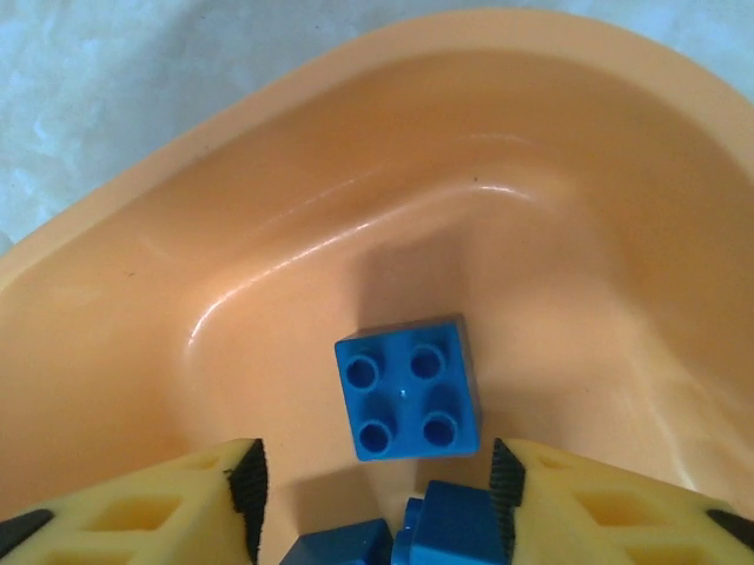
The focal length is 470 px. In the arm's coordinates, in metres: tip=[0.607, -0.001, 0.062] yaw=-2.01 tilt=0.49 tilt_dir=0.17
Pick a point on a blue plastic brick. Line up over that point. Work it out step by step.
Blue plastic brick: at (407, 376)
Where the gripper would land: (402, 430)
Error right in the image ~ 0.002 m
Error up in the image ~ 0.013 m
Image right, in the arm's axes = (cos(yaw), sin(yaw)) = (cos(-2.01), sin(-2.01)) = (-0.425, -0.905)
Image up, in the arm's axes = (-sin(yaw), cos(yaw)) = (0.905, -0.425)
Move = error right * image right + error up * image up = 0.002 * (-0.425, -0.905) + 0.013 * (0.905, -0.425) = (0.011, -0.007) m
Goal = tip + move = (0.607, -0.001) + (0.011, -0.007) = (0.618, -0.008) m
Distance to move = sqrt(0.011**2 + (-0.007)**2) = 0.013 m
Lined up to begin with (within 0.02 m)? 0.013 < 0.02, so yes
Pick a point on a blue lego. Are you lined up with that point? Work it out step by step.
Blue lego: at (451, 529)
Where the gripper would land: (402, 430)
Error right in the image ~ 0.012 m
Error up in the image ~ -0.024 m
Image right, in the arm's axes = (cos(yaw), sin(yaw)) = (cos(-2.01), sin(-2.01)) = (-0.425, -0.905)
Image up, in the arm's axes = (-sin(yaw), cos(yaw)) = (0.905, -0.425)
Move = error right * image right + error up * image up = 0.012 * (-0.425, -0.905) + (-0.024) * (0.905, -0.425) = (-0.027, -0.001) m
Goal = tip + move = (0.607, -0.001) + (-0.027, -0.001) = (0.580, -0.002) m
Distance to move = sqrt((-0.027)**2 + (-0.001)**2) = 0.027 m
Lined up (within 0.02 m)? 0.027 >= 0.02, so no
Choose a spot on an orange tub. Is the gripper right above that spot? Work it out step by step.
Orange tub: at (535, 173)
Where the gripper would land: (402, 430)
Error right in the image ~ 0.031 m
Error up in the image ~ 0.062 m
Image right, in the arm's axes = (cos(yaw), sin(yaw)) = (cos(-2.01), sin(-2.01)) = (-0.425, -0.905)
Image up, in the arm's axes = (-sin(yaw), cos(yaw)) = (0.905, -0.425)
Move = error right * image right + error up * image up = 0.031 * (-0.425, -0.905) + 0.062 * (0.905, -0.425) = (0.043, -0.054) m
Goal = tip + move = (0.607, -0.001) + (0.043, -0.054) = (0.650, -0.055) m
Distance to move = sqrt(0.043**2 + (-0.054)**2) = 0.069 m
Lined up (within 0.02 m)? 0.069 >= 0.02, so no
